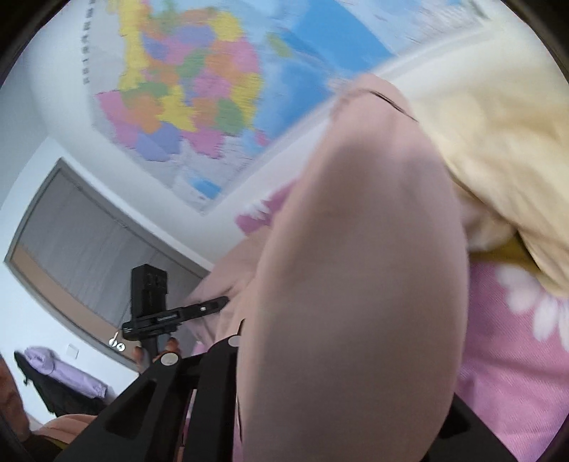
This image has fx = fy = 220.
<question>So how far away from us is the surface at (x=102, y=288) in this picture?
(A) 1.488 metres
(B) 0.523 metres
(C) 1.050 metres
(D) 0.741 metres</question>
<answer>C</answer>
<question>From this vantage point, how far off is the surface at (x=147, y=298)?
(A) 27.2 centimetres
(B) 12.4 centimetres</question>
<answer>A</answer>
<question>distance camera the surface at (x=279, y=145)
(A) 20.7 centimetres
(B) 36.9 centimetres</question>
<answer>B</answer>
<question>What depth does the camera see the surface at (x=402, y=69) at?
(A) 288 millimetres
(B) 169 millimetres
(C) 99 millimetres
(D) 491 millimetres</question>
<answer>B</answer>
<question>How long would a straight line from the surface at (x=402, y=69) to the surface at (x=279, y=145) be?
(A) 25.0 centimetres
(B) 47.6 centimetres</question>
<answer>A</answer>
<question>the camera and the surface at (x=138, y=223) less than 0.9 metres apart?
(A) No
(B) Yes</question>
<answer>A</answer>
